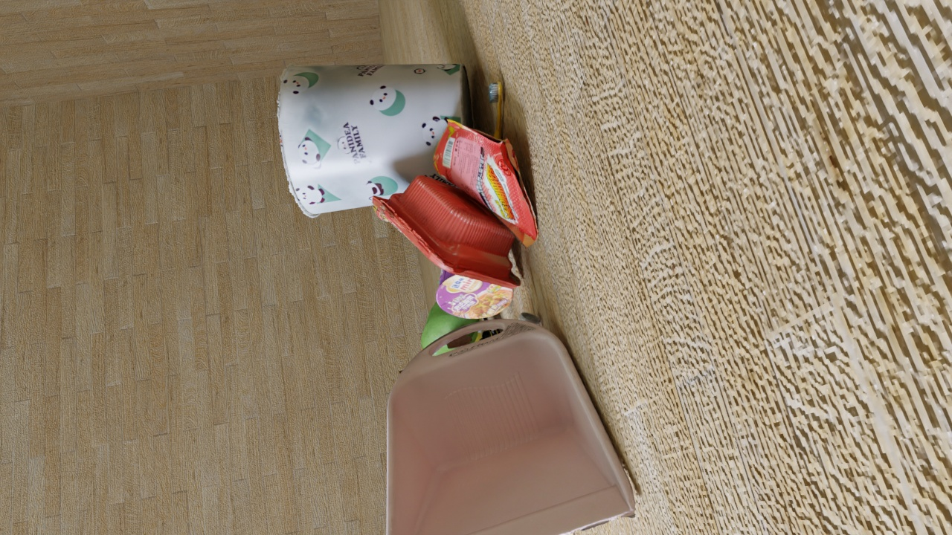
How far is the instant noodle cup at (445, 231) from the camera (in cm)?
89.1
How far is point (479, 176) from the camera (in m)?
0.799
